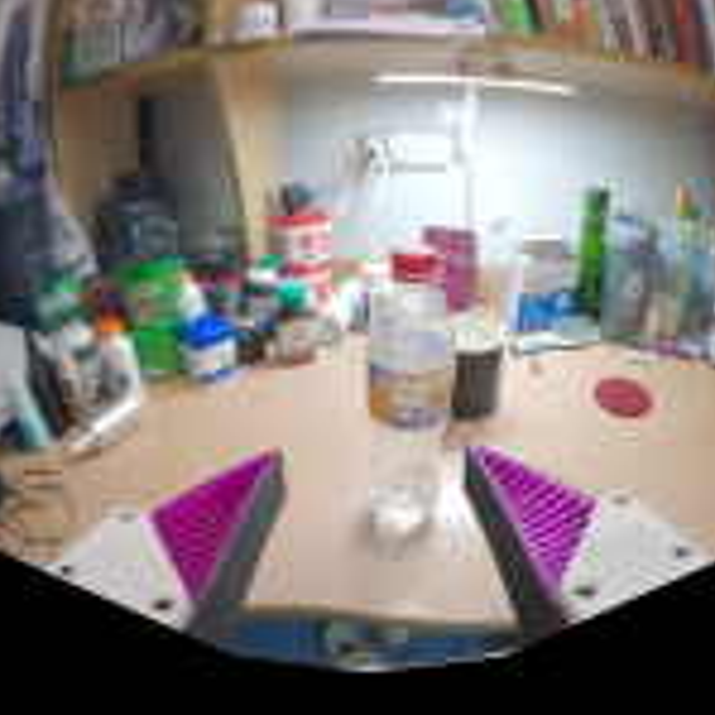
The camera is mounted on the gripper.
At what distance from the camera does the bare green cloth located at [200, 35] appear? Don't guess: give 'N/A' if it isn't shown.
N/A

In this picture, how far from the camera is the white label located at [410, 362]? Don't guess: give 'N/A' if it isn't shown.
around 27.2 cm

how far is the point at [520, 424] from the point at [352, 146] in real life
around 68.2 cm

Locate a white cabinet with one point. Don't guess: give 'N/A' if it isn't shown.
N/A

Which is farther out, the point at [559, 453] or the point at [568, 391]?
the point at [568, 391]

